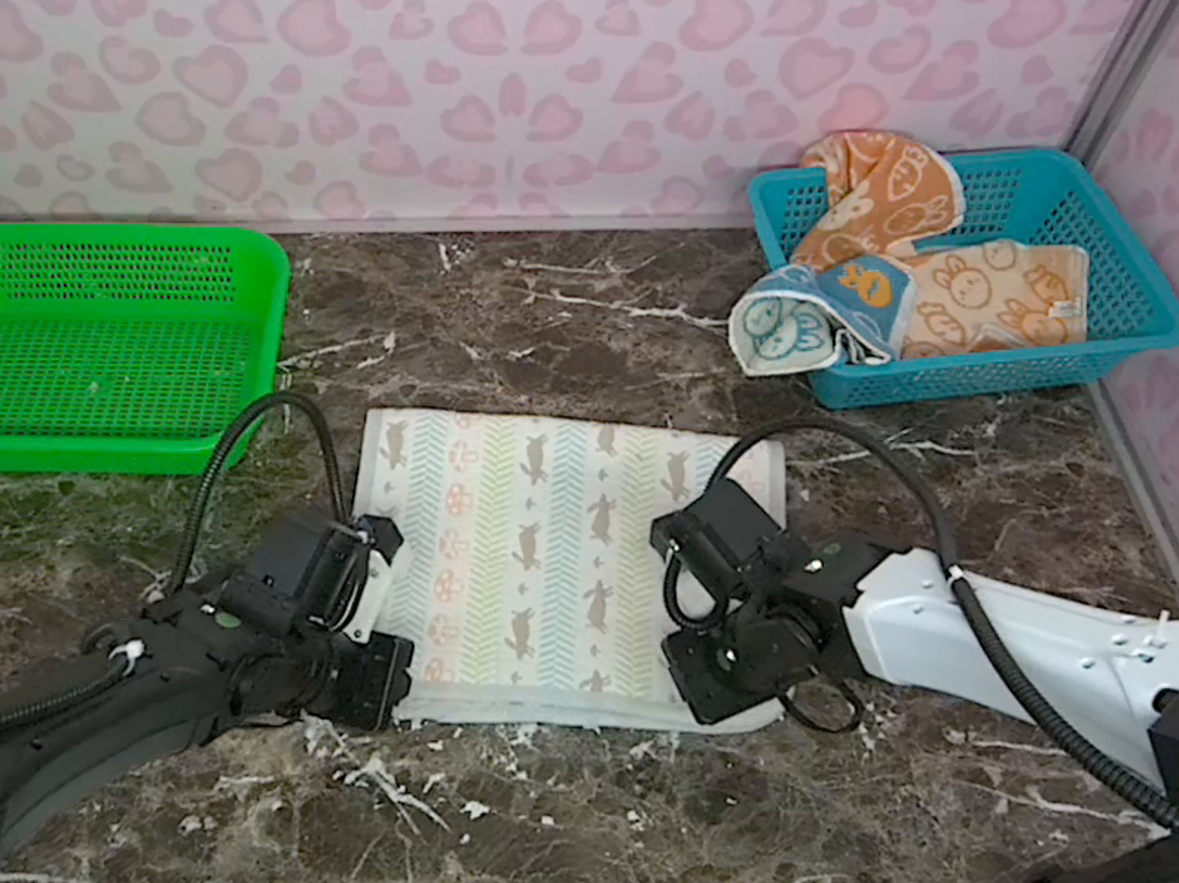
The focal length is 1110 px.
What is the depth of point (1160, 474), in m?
1.076
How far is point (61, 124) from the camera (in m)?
1.163
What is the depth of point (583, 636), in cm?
92.3
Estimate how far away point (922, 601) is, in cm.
59.1
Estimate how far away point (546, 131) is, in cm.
117.2
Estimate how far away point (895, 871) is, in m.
0.812
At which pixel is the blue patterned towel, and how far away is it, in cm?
(793, 318), 100.0 cm
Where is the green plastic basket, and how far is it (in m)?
(39, 350), 1.118 m
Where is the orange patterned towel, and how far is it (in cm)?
(871, 202), 111.7 cm
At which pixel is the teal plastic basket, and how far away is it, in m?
(1060, 195), 1.152 m
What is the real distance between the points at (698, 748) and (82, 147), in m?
0.843
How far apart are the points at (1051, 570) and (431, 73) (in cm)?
72.9
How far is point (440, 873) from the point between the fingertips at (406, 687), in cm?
13.4
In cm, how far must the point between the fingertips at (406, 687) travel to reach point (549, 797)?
13.6
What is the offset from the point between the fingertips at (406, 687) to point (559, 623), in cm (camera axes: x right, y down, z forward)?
12.5, -3.5, 5.6
